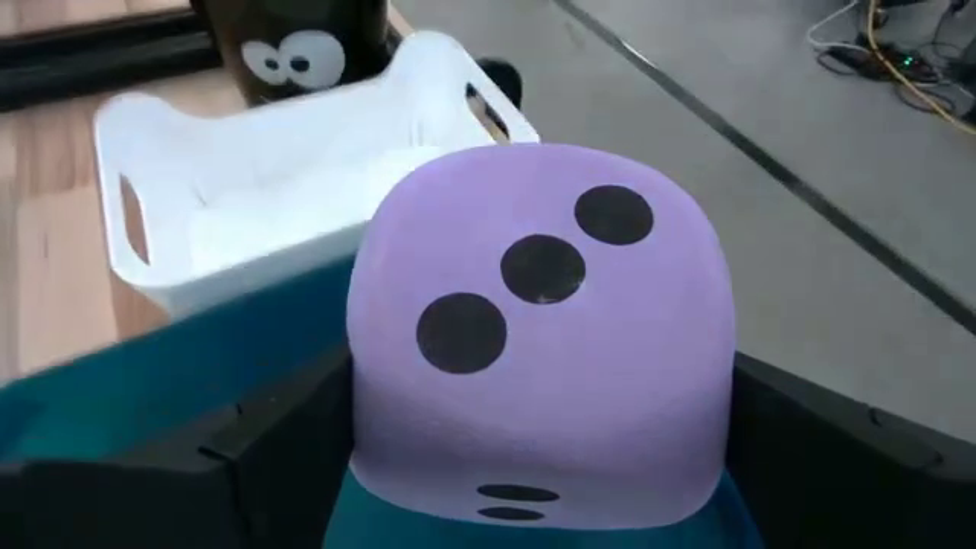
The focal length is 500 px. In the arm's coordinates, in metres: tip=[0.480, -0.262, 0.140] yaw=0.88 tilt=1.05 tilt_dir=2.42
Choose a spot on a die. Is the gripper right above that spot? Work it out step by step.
Die: pixel (540, 317)
Going straight down, the gripper lands at: (535, 360)
Offset right in the image ≈ -0.002 m
Offset up in the image ≈ -0.005 m (measured in the arm's xy plane; from this camera angle, the point appears above the landing spot)
Image right, in the arm's axes = (cos(yaw), sin(yaw)) = (cos(0.88), sin(0.88)) = (0.637, 0.771)
Image up, in the arm's axes = (-sin(yaw), cos(yaw)) = (-0.771, 0.637)
Move = offset right × image right + offset up × image up = -0.002 × (0.637, 0.771) + (-0.005) × (-0.771, 0.637) = (0.003, -0.005) m
New position = tip + move = (0.480, -0.262) + (0.003, -0.005) = (0.483, -0.267) m
Distance to move = √(0.003² + (-0.005)²) = 0.006 m
Lined up (within 0.02 m)? 0.006 < 0.02, so yes
